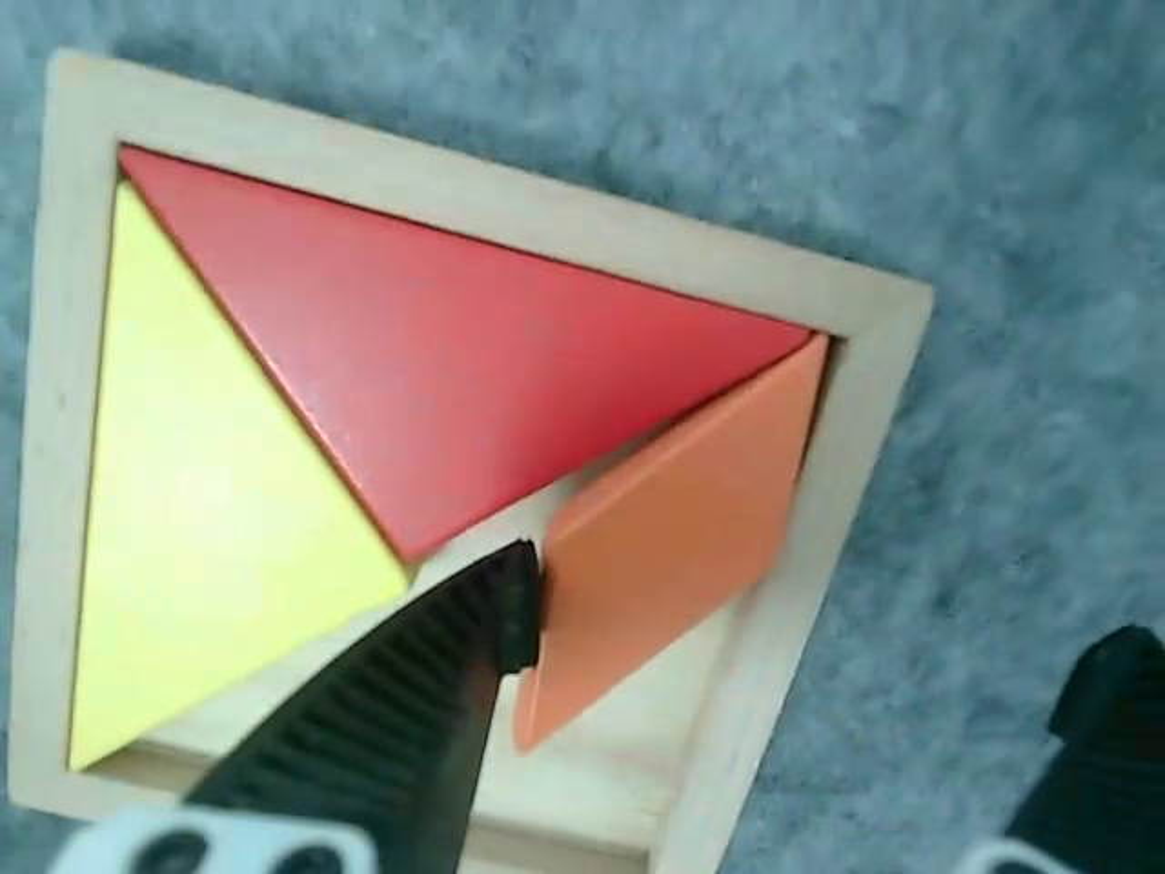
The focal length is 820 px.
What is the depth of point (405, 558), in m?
0.129
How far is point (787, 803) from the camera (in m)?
0.151
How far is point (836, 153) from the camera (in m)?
0.119
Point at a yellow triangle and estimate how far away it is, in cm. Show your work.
Position in the image: (232, 550)
Opposite edges: (93, 474), (349, 495)
Span in the image = √((349 − 93)² + (495 − 474)²) = 257 px
Real span ≈ 3.9 cm
Distance from the camera = focal length × real span ÷ span in the image = 820 × 3.9 ÷ 257 = 12.4 cm
